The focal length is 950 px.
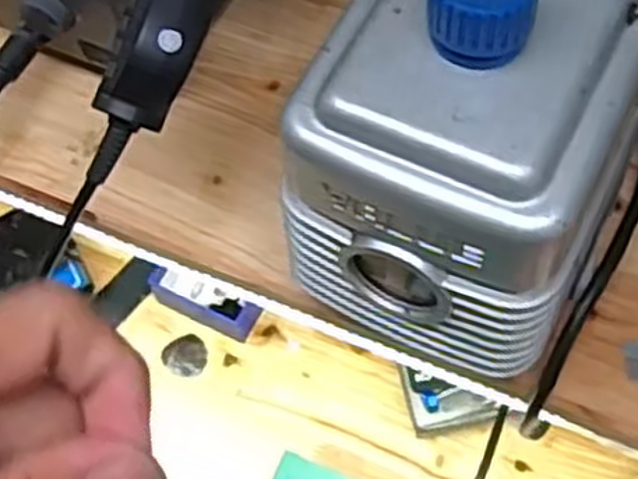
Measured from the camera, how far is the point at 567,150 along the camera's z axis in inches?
12.14

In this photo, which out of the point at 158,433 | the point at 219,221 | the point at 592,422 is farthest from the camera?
the point at 158,433

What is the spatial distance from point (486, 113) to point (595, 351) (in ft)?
0.585

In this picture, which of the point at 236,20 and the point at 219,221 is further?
the point at 236,20

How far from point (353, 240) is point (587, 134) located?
0.302 feet

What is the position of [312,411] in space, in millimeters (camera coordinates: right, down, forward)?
(-5, 127, 738)

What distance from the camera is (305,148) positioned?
329 mm

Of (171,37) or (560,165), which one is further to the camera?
(171,37)

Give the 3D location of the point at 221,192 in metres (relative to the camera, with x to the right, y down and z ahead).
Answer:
(-0.050, -0.025, 0.491)

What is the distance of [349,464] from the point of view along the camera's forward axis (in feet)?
2.363

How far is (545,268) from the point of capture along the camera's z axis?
0.331 m

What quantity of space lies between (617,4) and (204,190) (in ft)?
0.779

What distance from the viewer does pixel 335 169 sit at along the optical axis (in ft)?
1.077

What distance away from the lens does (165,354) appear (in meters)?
0.768

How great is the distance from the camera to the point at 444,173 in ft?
1.010

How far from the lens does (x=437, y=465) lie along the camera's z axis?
0.714 meters

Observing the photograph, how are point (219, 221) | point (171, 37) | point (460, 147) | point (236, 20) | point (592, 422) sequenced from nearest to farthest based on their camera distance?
point (460, 147)
point (171, 37)
point (592, 422)
point (219, 221)
point (236, 20)

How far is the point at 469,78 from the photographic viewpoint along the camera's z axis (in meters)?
0.315

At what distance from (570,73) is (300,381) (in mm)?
475

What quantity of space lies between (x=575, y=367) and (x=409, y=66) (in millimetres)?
188

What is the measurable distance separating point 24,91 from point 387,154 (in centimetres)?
28.3

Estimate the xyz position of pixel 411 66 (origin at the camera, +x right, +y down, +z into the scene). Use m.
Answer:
(0.032, -0.059, 0.321)

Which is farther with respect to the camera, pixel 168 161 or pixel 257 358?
pixel 257 358
